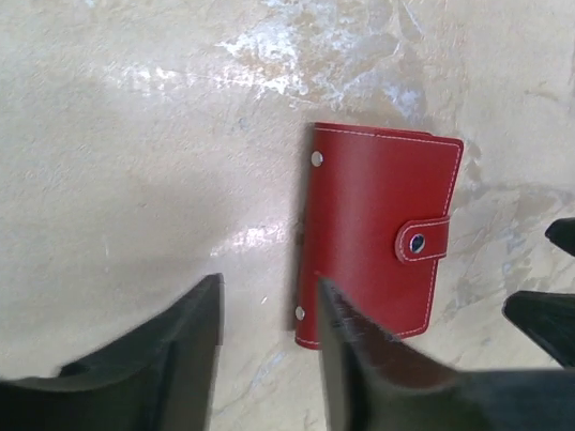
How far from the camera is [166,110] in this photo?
0.160 metres

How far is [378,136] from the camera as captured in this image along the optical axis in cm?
17.9

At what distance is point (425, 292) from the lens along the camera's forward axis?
21.6 centimetres

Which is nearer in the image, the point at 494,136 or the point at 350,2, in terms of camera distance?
the point at 350,2

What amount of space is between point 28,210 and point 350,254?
128mm

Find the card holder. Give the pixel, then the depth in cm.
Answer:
(375, 234), 19.1 cm

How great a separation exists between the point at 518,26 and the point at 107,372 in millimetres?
266

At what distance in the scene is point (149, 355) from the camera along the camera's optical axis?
0.259 ft

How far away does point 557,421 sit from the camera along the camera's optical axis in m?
0.030

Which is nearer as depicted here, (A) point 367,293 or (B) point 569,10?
(A) point 367,293

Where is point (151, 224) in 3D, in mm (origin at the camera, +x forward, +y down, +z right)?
(167, 3, -54)

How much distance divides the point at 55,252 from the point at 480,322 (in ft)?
0.833

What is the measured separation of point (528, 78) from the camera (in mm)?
246

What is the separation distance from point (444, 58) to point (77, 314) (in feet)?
0.687

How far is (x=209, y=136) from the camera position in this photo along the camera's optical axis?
16.9cm

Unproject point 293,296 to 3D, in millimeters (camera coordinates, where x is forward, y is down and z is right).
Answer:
(205, 40, 3)

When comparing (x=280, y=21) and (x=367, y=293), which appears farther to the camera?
(x=367, y=293)

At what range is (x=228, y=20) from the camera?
0.534 ft
